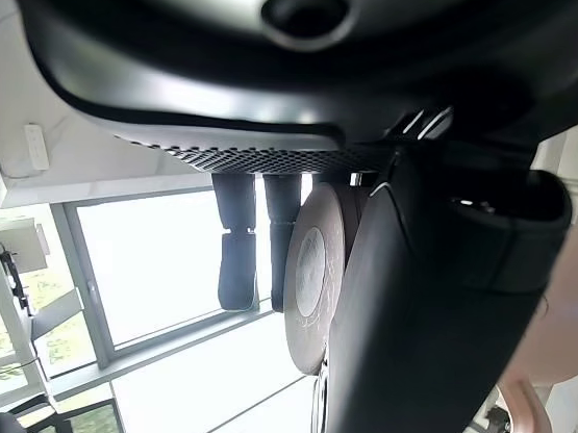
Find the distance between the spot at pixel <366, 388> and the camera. The spot at pixel <366, 388> sits about 6.2 centimeters away.
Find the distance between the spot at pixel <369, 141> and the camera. The spot at pixel <369, 141> sits about 6.5 centimeters away.
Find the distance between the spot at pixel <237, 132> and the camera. The spot at pixel <237, 132> sits about 6.8 centimeters away.
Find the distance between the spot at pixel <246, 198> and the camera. The spot at pixel <246, 198> sits about 14.2 centimeters away.
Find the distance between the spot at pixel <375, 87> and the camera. The spot at pixel <375, 87> sits about 5.3 centimeters away.
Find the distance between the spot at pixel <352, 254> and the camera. The spot at pixel <352, 254> sits about 7.7 centimeters away.
